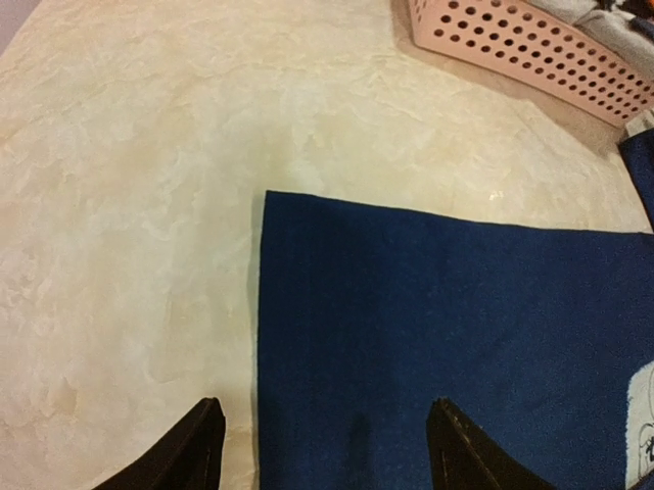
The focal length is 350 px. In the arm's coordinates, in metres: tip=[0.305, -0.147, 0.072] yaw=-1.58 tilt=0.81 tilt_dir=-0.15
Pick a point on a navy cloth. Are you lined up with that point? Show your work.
Navy cloth: pixel (393, 310)
Going straight down, the gripper lands at: (304, 399)
Error right in the picture ≈ 0.047 m
Error up in the picture ≈ 0.045 m
Picture right, in the arm's axes = (cos(yaw), sin(yaw)) = (cos(-1.58), sin(-1.58)) = (-0.009, -1.000)
Picture up, in the arm's axes = (-sin(yaw), cos(yaw)) = (1.000, -0.009)
Move = error right × picture right + error up × picture up = 0.047 × (-0.009, -1.000) + 0.045 × (1.000, -0.009) = (0.045, -0.047) m
New position = tip + move = (0.305, -0.147) + (0.045, -0.047) = (0.350, -0.194) m
Distance to move = √(0.045² + (-0.047)²) = 0.065 m
Lined up (within 0.02 m)? 0.065 ≥ 0.02, so no
